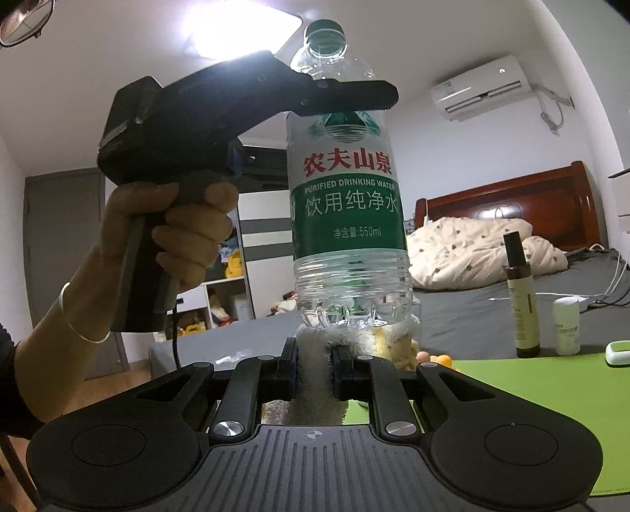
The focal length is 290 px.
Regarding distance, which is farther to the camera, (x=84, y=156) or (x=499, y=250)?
(x=84, y=156)

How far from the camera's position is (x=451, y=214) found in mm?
2098

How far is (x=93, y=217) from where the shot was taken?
2.129 m

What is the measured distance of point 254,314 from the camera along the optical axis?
8.279 ft

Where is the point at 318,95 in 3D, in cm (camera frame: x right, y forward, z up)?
(0.2, 13.2, 9.1)

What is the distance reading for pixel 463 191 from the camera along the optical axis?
199.6 centimetres

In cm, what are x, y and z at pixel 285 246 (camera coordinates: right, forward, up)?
(-26.7, 276.2, 24.4)

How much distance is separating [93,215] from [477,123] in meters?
3.381

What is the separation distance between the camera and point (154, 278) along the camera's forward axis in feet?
0.549

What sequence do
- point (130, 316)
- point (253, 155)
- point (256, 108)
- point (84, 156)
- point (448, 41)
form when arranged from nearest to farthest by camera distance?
1. point (256, 108)
2. point (130, 316)
3. point (253, 155)
4. point (448, 41)
5. point (84, 156)

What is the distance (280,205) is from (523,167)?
7.064 ft

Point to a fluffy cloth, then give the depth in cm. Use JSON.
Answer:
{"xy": [315, 394], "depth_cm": 10.1}

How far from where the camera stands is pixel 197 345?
881mm

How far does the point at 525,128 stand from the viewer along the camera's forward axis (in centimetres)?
152.4

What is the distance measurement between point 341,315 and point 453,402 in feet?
0.245

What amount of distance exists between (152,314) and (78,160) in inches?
113.61

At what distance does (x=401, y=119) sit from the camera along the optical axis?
7.716ft

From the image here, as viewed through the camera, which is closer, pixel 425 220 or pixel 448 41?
pixel 448 41
